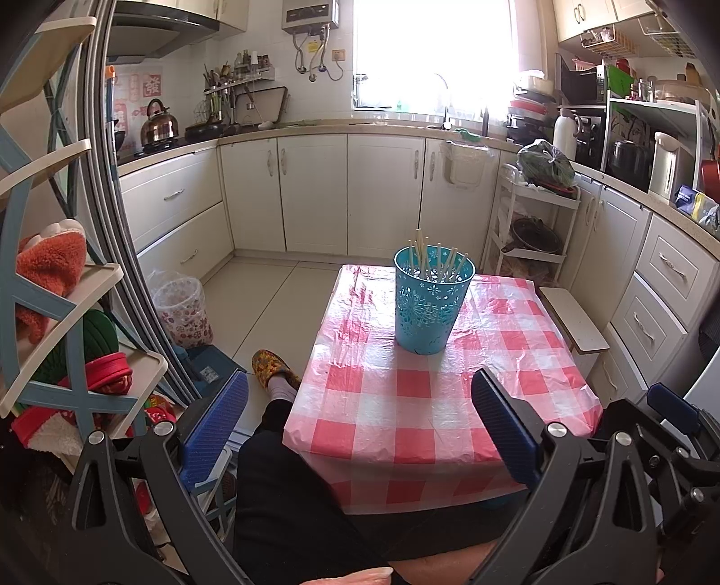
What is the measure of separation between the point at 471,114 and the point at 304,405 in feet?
6.250

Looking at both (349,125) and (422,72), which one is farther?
(422,72)

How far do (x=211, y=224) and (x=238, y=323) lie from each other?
0.626 metres

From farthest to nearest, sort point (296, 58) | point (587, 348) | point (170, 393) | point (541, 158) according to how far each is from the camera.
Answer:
point (296, 58), point (541, 158), point (587, 348), point (170, 393)

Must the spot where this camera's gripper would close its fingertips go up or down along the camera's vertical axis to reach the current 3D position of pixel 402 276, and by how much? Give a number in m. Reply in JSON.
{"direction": "up", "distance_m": 0.058}

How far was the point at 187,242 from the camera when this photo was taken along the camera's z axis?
3.955ft

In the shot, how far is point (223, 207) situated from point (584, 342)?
1.879 metres

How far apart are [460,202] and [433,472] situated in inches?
48.92

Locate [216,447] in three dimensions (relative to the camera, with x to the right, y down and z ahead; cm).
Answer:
(-5.1, 5.6, 7.9)

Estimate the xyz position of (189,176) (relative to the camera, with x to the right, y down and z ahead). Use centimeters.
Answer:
(-84.5, -58.2, 111.7)

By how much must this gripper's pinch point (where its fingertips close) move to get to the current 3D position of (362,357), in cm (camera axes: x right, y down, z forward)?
(0.7, 7.8, 34.1)

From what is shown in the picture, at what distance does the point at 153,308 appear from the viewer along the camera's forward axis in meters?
0.510

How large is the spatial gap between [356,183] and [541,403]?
1.238 metres

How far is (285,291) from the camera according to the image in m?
1.406

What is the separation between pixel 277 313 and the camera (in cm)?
126.4

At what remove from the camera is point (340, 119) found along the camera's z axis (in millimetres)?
1577

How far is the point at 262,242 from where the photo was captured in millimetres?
1600

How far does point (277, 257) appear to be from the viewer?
5.405ft

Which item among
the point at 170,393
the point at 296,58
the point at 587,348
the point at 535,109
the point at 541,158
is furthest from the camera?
the point at 296,58

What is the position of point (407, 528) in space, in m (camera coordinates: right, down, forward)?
(0.130, 0.612, 0.516)

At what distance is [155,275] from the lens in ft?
3.014

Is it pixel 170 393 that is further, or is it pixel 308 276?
pixel 308 276

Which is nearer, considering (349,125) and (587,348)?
(587,348)

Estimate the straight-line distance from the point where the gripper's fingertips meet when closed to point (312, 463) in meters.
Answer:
0.286

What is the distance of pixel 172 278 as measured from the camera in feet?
3.306

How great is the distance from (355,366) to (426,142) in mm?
1116

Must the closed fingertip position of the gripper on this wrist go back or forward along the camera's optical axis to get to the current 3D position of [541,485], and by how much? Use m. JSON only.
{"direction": "back", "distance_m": 0.086}
